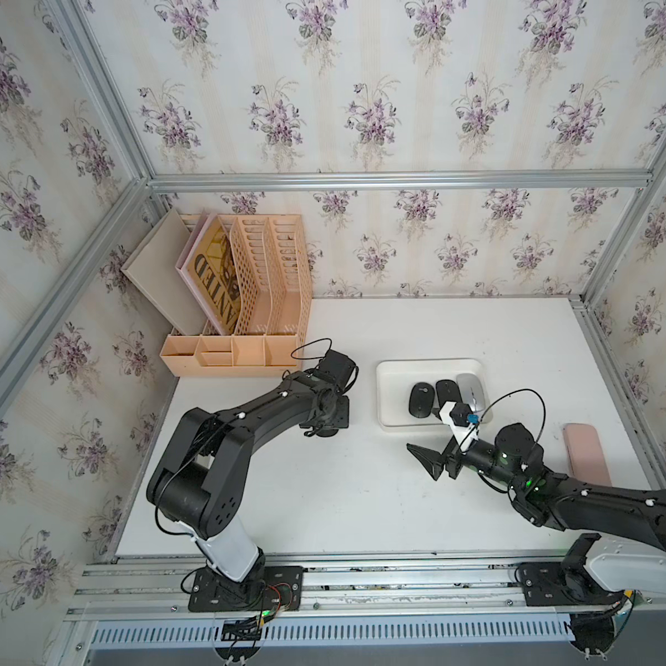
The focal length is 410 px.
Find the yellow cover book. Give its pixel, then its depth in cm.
(210, 268), 96.6 cm
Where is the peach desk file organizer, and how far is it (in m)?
(232, 293), 1.066 m
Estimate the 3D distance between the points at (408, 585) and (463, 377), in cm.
48.7
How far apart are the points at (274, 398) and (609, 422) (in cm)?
80.6
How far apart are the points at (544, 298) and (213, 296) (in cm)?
95.2
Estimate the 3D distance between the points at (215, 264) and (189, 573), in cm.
65.9
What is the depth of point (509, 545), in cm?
79.5
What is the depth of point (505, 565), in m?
0.781
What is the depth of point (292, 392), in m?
0.623
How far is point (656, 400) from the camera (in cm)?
99.8
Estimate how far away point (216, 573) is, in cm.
62.4
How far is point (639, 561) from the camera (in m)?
0.550
